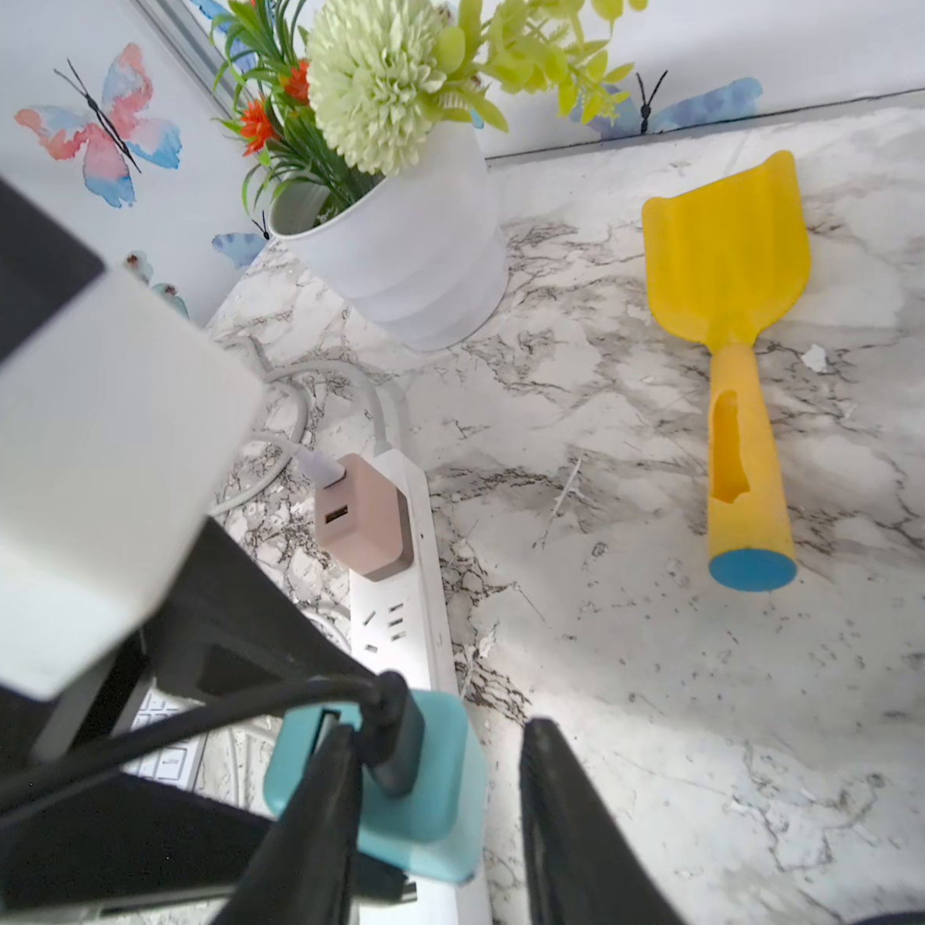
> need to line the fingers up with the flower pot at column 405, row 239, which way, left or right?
My answer: left.
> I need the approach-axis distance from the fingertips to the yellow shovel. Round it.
18 cm along the approach axis.
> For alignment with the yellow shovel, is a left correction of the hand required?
No
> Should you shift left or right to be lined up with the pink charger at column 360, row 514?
Confirmed: left.
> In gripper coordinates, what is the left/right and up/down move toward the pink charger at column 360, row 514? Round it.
You'd move 3 cm to the left and 3 cm down.
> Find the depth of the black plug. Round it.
About 10 cm.
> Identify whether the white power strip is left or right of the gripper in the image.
Confirmed: left.
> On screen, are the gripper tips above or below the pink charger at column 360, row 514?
The gripper tips appear below the pink charger at column 360, row 514 in the 2D image.
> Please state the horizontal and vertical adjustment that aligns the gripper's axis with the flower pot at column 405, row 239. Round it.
To line the gripper up with the flower pot at column 405, row 239 in its own frame, it should move 1 cm to the left and 6 cm up.
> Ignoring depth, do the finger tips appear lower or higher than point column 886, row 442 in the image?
The finger tips are lower in the image.
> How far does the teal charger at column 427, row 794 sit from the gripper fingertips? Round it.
I'd put it at 1 cm.
